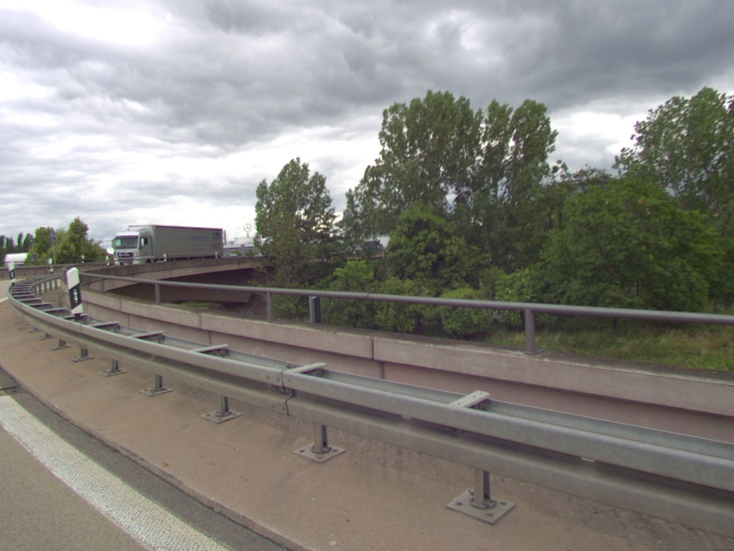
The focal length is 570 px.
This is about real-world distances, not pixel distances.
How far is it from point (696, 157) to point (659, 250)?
17.6 metres

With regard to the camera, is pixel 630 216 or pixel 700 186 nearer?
pixel 630 216

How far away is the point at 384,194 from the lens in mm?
57212

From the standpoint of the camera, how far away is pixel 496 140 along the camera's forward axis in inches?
2293

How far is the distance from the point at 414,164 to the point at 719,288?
28.3 m

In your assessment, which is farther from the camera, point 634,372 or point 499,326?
point 499,326

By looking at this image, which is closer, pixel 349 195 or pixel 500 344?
pixel 500 344

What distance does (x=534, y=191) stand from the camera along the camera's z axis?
5533 cm

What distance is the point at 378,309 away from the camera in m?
47.4

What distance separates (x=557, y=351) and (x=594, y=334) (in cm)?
611

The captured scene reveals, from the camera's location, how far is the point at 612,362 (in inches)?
1576

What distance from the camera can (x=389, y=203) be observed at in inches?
2455

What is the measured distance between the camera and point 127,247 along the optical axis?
48.9 metres

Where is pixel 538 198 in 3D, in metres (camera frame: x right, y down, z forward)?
(16.48, -7.22, 54.83)

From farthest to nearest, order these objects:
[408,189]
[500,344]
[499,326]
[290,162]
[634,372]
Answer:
[290,162] > [408,189] > [499,326] > [500,344] > [634,372]

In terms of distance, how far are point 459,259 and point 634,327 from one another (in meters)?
15.6

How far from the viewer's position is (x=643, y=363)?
40878 mm

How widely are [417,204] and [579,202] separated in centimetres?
1527

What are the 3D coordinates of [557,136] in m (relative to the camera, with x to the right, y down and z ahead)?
(18.80, -13.38, 55.97)

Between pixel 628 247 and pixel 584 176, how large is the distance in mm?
23953

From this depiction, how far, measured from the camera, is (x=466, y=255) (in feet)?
173

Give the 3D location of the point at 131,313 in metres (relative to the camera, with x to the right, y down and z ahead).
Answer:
(-3.80, 0.60, 9.00)

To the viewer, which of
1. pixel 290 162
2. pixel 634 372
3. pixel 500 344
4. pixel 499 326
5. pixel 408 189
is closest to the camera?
pixel 634 372
